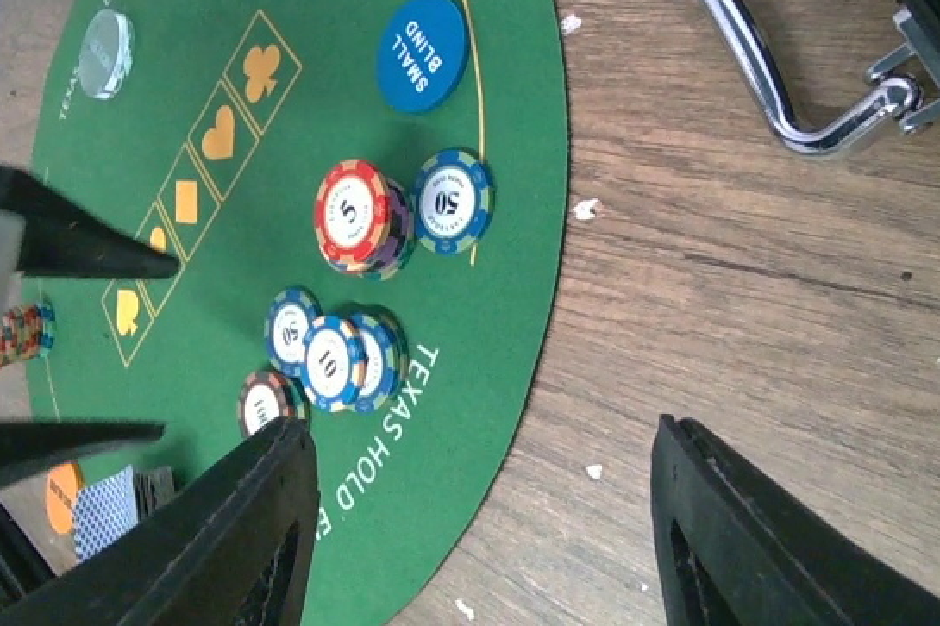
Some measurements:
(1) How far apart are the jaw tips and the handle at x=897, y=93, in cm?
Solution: 12.7 cm.
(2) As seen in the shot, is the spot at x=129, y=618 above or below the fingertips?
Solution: Below.
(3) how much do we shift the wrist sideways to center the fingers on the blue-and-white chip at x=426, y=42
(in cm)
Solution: Left by 2.4 cm.
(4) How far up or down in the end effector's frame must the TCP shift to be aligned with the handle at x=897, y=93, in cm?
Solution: Up by 3.2 cm.
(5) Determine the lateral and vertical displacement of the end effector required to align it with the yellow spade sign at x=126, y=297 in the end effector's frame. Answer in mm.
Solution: Left by 221 mm, then down by 151 mm.
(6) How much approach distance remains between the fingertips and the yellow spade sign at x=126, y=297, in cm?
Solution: 28.0 cm.
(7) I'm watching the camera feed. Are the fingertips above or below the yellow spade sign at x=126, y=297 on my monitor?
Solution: Below.
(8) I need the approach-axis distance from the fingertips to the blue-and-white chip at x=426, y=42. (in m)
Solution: 0.204 m.
